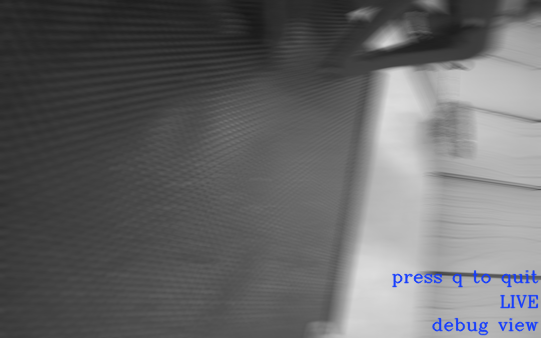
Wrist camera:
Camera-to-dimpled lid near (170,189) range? Approximately 65 mm.
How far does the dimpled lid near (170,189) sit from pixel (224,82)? Approximately 41 mm.
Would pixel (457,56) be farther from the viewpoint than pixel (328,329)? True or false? False.
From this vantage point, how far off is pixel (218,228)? Approximately 76 mm.
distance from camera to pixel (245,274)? Approximately 85 mm.
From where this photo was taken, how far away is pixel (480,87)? Approximately 520 mm.
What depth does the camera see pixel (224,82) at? Approximately 77 mm.
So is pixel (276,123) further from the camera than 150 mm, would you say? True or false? False.
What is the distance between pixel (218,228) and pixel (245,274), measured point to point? Approximately 24 mm.
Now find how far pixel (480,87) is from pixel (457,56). Approximately 646 mm.
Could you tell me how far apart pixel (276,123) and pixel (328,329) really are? Approximately 120 mm.
